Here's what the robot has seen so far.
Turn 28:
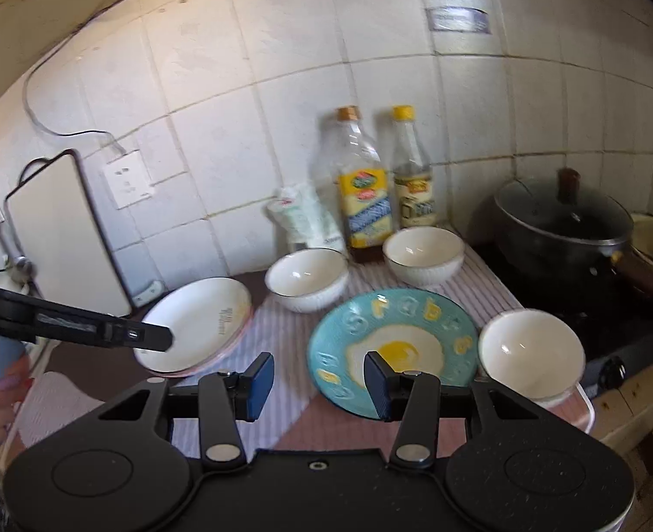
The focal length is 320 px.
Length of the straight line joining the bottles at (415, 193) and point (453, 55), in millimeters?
266
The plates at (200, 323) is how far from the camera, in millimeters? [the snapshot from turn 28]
476
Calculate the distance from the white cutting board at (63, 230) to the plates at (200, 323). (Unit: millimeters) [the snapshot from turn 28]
371
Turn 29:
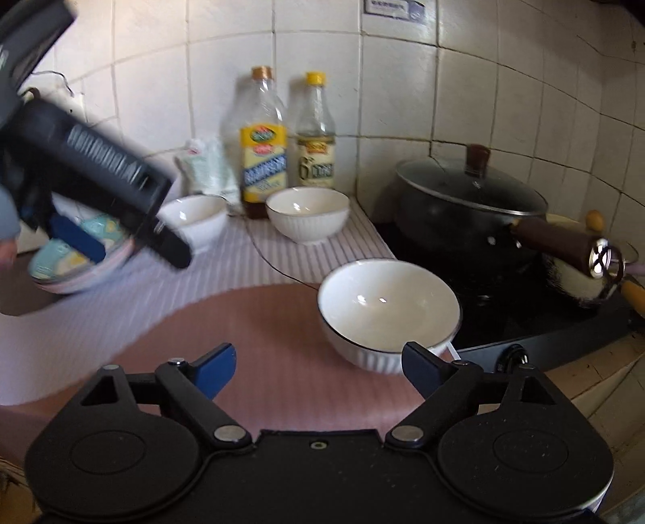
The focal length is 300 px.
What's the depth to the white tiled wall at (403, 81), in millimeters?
454
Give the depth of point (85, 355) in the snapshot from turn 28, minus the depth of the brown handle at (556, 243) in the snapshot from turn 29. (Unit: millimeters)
291
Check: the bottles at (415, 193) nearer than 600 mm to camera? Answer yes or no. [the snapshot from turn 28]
Yes
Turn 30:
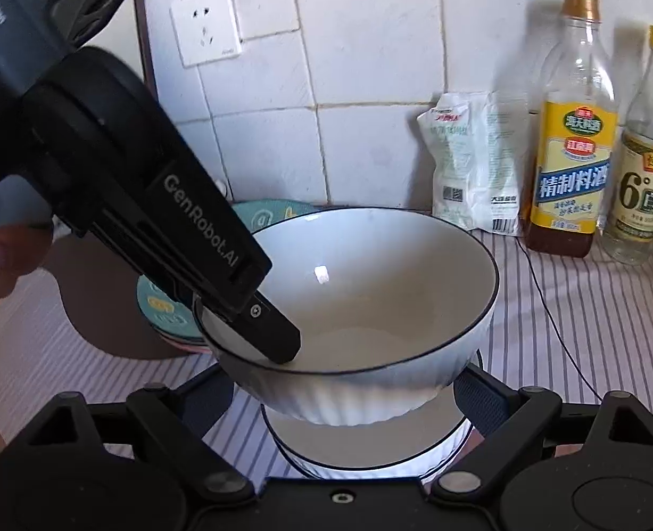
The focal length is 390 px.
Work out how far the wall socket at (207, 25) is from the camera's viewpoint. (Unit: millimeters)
407
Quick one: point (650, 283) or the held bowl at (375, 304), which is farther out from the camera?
point (650, 283)
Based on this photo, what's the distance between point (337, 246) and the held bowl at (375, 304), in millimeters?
32
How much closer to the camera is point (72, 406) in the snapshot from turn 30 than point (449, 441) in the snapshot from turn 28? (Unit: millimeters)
185
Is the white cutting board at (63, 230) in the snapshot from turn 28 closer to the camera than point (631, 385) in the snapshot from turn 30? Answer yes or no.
No
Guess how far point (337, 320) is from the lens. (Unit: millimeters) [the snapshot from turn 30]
171
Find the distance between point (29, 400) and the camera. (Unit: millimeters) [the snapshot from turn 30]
292
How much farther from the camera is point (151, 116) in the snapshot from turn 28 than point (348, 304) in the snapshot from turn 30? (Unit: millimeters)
267
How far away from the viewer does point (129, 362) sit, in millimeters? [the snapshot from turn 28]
454
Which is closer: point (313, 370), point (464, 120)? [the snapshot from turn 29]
point (313, 370)
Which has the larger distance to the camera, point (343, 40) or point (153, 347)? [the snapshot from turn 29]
point (343, 40)
